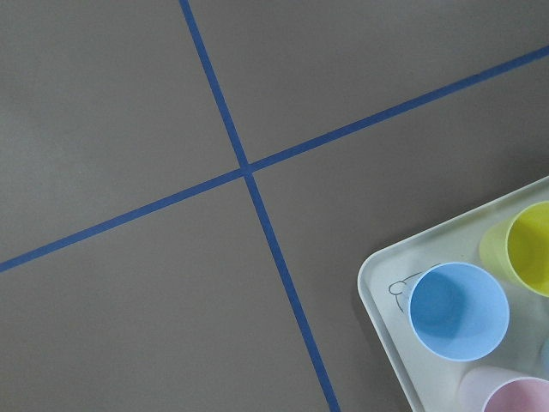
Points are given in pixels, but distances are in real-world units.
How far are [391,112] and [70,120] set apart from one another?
0.367 m

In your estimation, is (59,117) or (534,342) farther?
(59,117)

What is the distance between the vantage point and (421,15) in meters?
0.439

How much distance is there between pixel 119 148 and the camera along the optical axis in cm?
45.6

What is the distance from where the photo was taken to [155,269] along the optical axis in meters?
0.432

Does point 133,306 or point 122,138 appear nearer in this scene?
point 133,306

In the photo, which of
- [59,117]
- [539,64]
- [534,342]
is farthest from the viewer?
[59,117]

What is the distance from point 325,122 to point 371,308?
201 mm

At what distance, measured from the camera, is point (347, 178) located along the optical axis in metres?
0.423

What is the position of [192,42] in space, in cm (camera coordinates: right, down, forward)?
(-9.6, -19.3, 46.4)

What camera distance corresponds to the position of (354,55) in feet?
1.447

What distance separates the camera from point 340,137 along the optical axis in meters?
0.430

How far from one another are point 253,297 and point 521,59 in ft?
1.242

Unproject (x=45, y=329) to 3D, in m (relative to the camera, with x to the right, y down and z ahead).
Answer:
(-0.252, 0.133, 0.437)

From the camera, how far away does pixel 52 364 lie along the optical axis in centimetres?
43.0

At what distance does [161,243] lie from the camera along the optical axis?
0.436m

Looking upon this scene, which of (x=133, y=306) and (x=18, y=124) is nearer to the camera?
(x=133, y=306)

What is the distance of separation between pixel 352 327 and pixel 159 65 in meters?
0.362

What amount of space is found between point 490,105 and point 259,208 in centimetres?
26.6

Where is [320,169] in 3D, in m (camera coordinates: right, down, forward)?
(0.049, -0.042, 0.428)

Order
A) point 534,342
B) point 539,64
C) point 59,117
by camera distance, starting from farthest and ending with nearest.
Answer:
point 59,117 > point 539,64 > point 534,342

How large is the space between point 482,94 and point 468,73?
28 millimetres

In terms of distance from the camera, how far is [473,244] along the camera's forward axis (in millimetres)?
399
